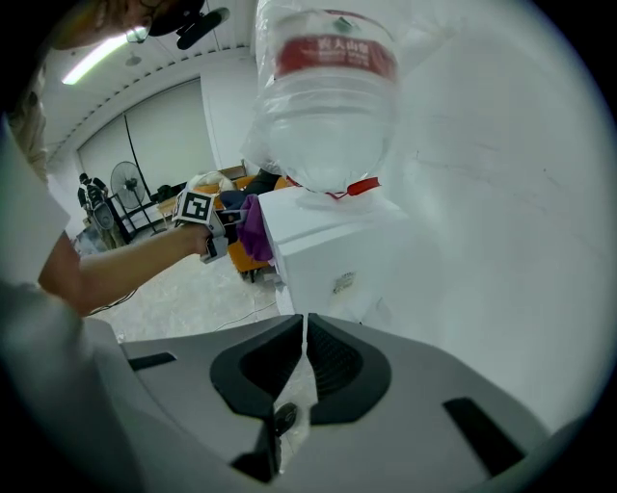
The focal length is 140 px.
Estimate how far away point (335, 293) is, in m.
0.309
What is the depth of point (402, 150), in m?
0.302
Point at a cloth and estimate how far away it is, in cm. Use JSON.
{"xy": [252, 233], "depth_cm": 37.2}
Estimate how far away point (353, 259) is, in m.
0.263
